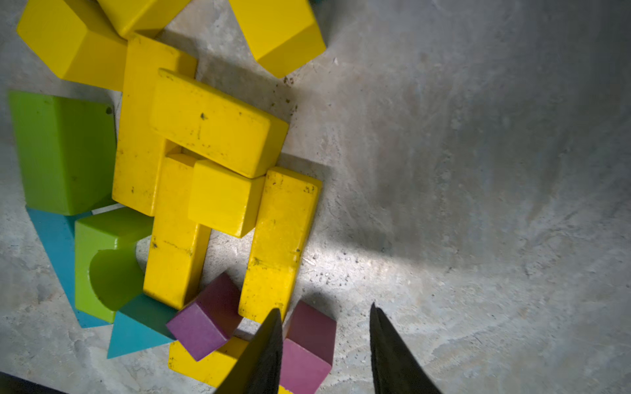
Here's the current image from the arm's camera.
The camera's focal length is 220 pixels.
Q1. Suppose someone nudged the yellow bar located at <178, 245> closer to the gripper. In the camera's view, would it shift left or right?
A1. right

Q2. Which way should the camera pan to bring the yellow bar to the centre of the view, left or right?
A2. left

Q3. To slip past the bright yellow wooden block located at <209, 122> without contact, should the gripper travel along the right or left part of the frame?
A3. right

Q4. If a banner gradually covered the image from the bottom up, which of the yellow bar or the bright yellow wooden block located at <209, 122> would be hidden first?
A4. the yellow bar

